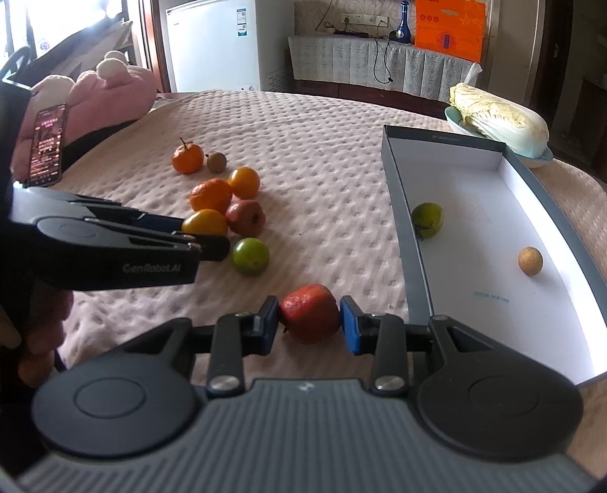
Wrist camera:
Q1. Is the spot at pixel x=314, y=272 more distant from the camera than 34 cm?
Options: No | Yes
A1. No

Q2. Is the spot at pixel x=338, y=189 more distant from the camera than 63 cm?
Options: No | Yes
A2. No

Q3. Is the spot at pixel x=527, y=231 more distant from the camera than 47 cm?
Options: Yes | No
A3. No

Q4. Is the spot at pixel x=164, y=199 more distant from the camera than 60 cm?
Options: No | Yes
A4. No

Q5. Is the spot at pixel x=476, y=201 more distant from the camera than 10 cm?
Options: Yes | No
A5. Yes

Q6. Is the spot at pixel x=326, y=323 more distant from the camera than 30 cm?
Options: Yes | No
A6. No

